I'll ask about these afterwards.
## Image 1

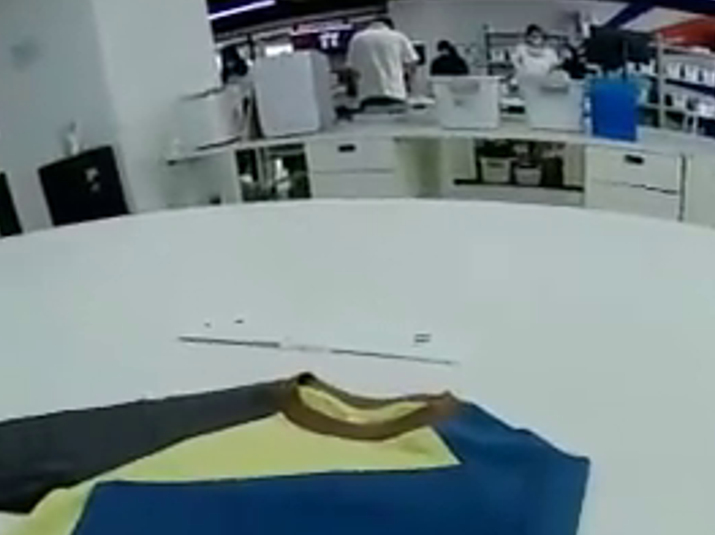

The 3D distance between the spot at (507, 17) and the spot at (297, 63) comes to 4.85m.
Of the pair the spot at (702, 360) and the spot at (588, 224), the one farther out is the spot at (588, 224).
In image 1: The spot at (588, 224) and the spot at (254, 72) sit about 1.95m from each other.
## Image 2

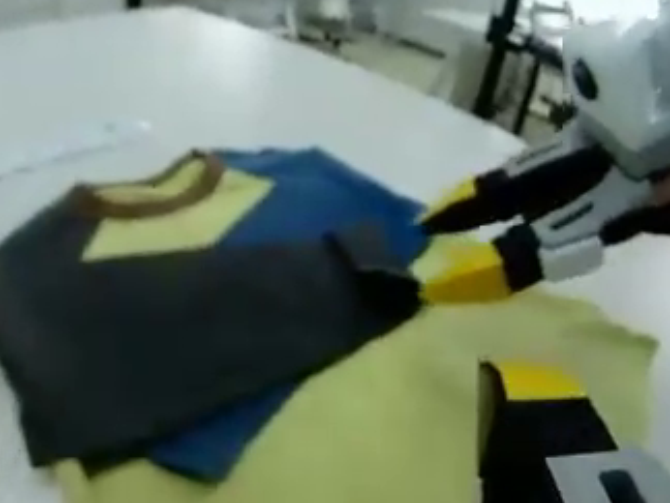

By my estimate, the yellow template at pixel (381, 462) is 0.20m from the camera.
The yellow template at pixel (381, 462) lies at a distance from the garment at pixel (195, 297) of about 0.14m.
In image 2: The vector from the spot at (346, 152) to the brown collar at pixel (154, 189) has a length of 0.21m.
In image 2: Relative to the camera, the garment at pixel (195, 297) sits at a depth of 0.25m.
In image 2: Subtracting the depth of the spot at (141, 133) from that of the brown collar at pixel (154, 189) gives -0.07m.
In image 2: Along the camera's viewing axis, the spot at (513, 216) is 0.25m out.
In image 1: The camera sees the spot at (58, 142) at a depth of 2.79m.
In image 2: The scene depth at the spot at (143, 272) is 0.25m.
